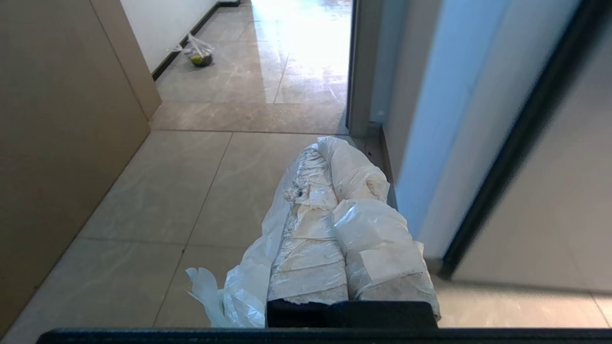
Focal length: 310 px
Prompt: How far away does the spot at x=147, y=111 sit from the point where this was shot (millimeters)?
Response: It's about 1548 mm away.

Prompt: distance camera the spot at x=402, y=48
(in millimeters)
Response: Approximately 1058 mm.

Prompt: Estimate the true distance between the spot at x=99, y=293 and the spot at x=414, y=188. (in millimeters)
Response: 995 mm

